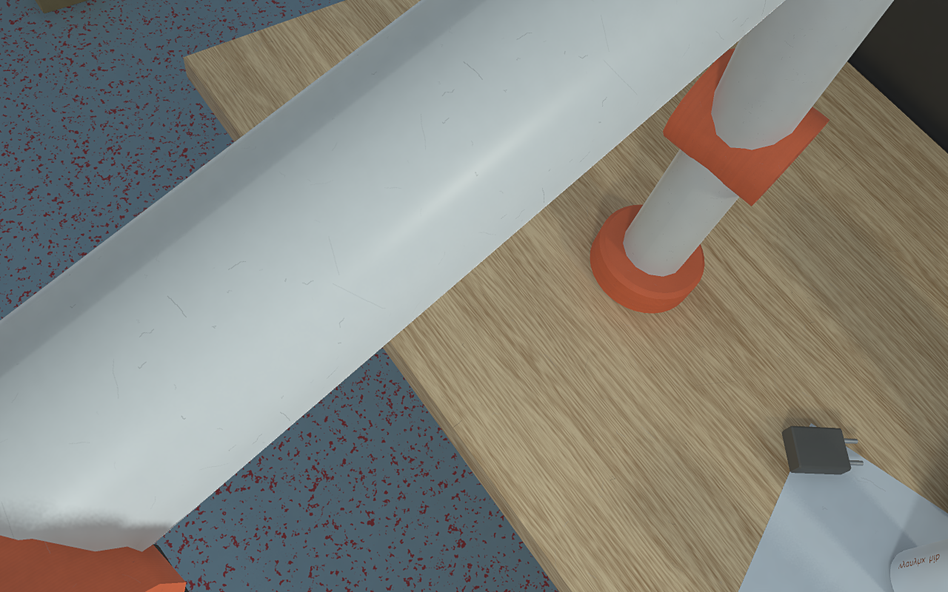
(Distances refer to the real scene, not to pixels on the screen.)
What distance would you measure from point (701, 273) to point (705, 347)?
0.216 feet

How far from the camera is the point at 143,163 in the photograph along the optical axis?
4.613 feet

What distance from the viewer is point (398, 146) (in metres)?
0.155

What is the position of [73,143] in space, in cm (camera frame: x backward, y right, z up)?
(-139.9, -72.8, 27.7)

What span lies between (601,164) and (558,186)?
23.56 inches

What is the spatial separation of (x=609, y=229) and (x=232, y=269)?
0.559 meters

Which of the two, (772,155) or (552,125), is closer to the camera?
(552,125)

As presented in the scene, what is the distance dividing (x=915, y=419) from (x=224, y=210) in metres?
0.707

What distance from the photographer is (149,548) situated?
6.54 inches

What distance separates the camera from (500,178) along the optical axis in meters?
0.164

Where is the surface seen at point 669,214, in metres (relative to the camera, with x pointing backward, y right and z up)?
(-0.599, 0.153, 0.063)

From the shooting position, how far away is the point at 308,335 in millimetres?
154

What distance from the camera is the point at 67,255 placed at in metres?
1.295

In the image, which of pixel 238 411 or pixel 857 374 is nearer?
pixel 238 411

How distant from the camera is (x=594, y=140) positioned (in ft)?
0.580

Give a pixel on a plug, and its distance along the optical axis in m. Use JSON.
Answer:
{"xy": [818, 450], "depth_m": 0.633}

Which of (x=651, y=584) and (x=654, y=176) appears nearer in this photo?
(x=651, y=584)

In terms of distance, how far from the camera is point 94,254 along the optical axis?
0.518ft
